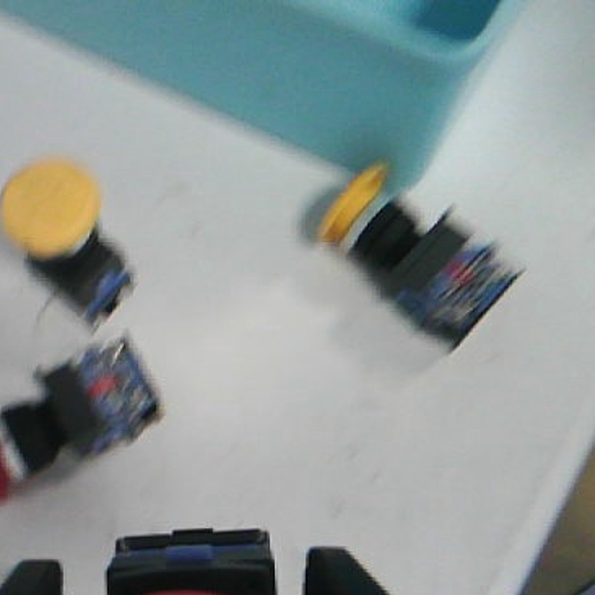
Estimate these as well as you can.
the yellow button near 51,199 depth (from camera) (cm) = 31.1
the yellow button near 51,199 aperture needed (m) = 0.038
